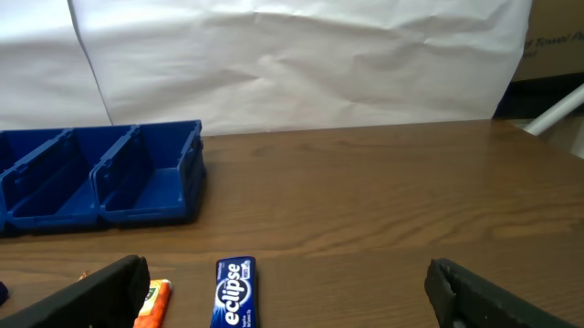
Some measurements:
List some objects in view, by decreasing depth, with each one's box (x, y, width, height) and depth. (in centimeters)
1. white pole: [524, 84, 60, 52]; 67.7 cm
2. cardboard box: [513, 0, 71, 81]; 63.4 cm
3. blue plastic bin: [93, 120, 112, 103]; 48.6 cm
4. blue plastic bin: [0, 126, 130, 105]; 39.5 cm
5. blue eclipse gum pack: [211, 256, 47, 72]; 26.2 cm
6. orange snack package: [133, 280, 39, 48]; 25.2 cm

